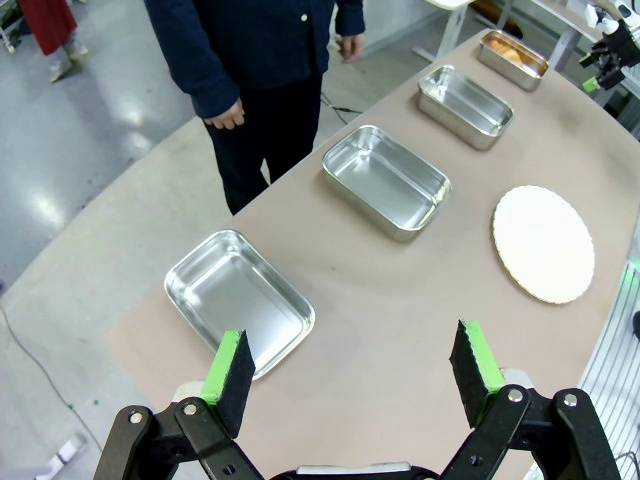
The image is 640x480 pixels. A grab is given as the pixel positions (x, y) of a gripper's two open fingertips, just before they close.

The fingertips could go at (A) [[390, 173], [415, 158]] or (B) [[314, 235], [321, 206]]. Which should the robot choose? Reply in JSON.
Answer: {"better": "A", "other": "misses"}

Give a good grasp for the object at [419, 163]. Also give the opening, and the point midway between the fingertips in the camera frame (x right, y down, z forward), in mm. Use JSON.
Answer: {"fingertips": [[398, 251], [400, 222]], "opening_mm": 50, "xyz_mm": [118, -13, 530]}

